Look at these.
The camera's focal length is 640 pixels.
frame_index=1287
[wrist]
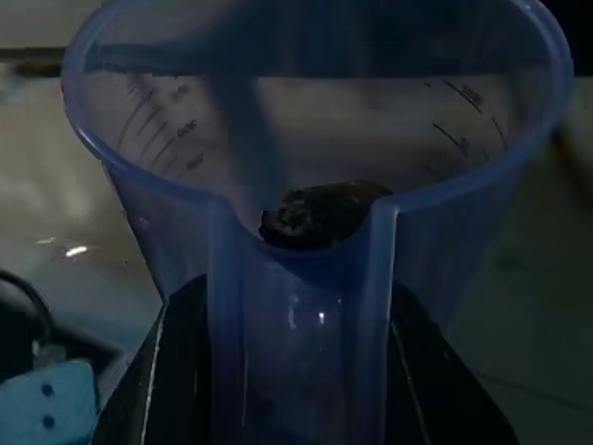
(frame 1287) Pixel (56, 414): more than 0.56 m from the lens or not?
No.

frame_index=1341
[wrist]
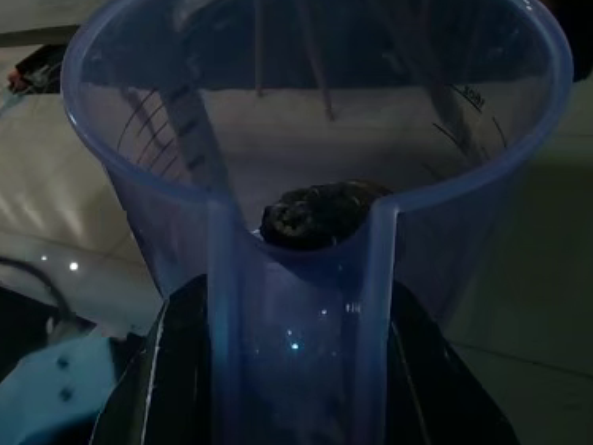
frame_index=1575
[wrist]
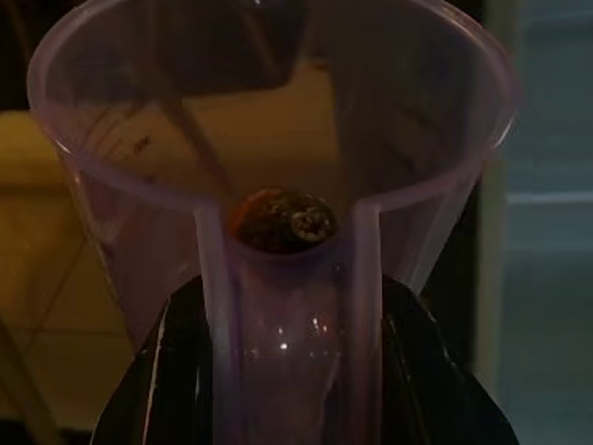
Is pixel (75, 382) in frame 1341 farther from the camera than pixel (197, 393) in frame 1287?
Yes.

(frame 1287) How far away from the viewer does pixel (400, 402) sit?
0.076 m.

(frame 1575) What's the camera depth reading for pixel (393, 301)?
0.085 m.

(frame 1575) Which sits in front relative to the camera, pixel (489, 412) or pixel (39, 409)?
Pixel (489, 412).

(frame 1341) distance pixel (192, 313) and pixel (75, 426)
0.266 m.

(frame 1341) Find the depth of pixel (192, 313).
0.077 m.

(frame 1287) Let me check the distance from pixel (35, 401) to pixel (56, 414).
0.013 m.

